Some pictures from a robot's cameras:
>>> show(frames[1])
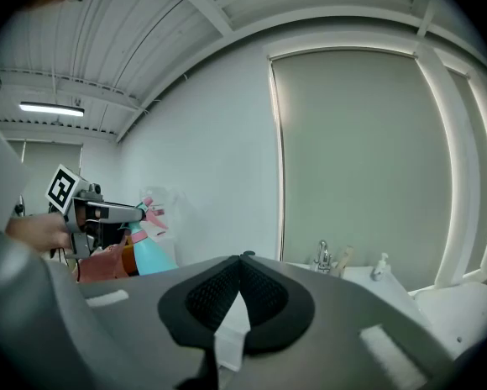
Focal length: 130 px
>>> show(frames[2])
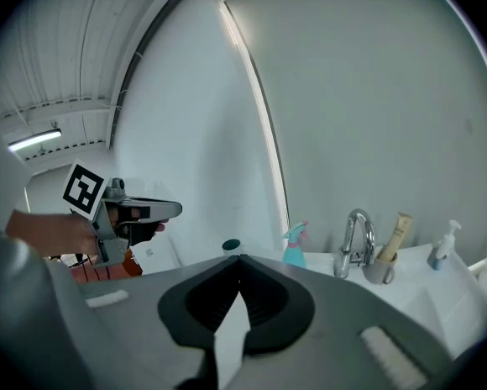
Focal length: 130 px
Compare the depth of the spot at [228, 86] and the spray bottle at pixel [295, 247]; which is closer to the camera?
The spray bottle at pixel [295, 247]
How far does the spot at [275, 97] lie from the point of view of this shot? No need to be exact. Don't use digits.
Eighteen inches
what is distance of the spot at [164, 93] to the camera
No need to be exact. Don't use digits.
Twenty-five inches
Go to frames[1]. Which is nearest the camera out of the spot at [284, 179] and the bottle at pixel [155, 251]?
The bottle at pixel [155, 251]
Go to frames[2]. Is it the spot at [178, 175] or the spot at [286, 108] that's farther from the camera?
The spot at [178, 175]
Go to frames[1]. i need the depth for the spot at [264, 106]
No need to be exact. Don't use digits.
Thirty-one inches
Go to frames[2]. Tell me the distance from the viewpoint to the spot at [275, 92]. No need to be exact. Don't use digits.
Eighteen inches
